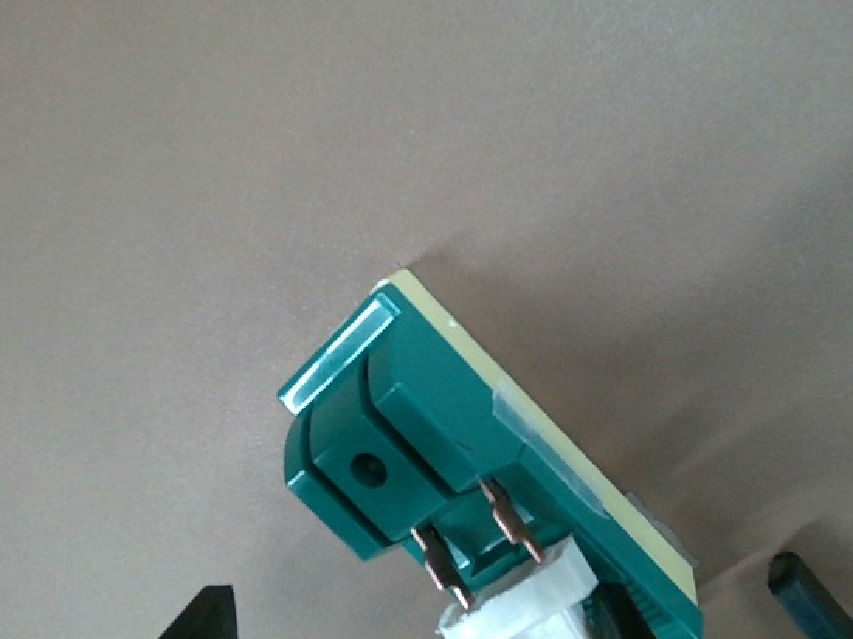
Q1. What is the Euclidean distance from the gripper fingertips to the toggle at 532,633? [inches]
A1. 1.6 inches

